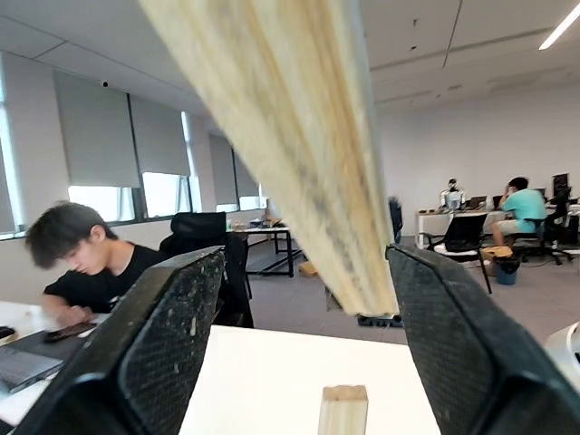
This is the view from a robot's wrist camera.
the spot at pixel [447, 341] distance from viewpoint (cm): 6.1
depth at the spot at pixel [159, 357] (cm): 5.8
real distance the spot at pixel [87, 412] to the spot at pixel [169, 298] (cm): 2.4
